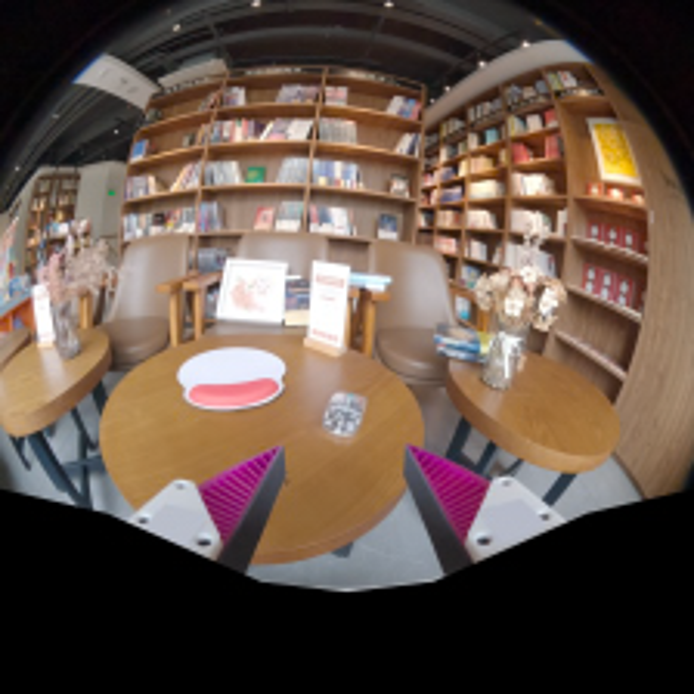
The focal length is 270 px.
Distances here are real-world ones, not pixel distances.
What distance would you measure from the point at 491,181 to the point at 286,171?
2.147 meters

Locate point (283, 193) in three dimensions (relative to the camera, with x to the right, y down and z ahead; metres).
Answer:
(-0.552, -1.321, 2.046)

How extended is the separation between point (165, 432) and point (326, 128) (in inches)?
87.63

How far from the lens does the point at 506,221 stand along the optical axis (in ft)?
6.944

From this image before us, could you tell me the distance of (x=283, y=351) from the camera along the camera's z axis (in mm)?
651

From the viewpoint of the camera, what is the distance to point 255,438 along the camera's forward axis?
0.364 m

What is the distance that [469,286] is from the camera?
3009 mm

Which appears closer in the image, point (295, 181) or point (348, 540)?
point (348, 540)

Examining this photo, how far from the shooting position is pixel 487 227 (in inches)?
98.02

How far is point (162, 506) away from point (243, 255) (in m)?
1.295

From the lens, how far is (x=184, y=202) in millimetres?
1848

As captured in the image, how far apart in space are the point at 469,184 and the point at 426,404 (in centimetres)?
277.0

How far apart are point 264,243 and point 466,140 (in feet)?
10.856

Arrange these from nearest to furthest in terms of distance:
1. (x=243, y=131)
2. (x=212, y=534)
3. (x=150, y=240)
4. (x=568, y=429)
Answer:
(x=212, y=534) → (x=568, y=429) → (x=150, y=240) → (x=243, y=131)

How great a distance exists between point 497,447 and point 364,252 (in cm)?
212.4

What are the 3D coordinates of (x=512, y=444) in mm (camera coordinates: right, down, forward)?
(317, 189, 423)

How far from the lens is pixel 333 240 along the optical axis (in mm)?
2250

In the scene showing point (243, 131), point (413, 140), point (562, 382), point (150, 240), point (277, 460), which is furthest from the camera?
point (413, 140)

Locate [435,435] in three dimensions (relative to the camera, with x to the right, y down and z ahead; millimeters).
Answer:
(446, 452, 1271)

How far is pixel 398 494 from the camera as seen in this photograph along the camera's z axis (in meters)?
0.303

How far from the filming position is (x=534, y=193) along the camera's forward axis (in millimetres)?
1667

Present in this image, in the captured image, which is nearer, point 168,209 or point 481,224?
point 168,209

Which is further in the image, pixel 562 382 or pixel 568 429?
pixel 562 382
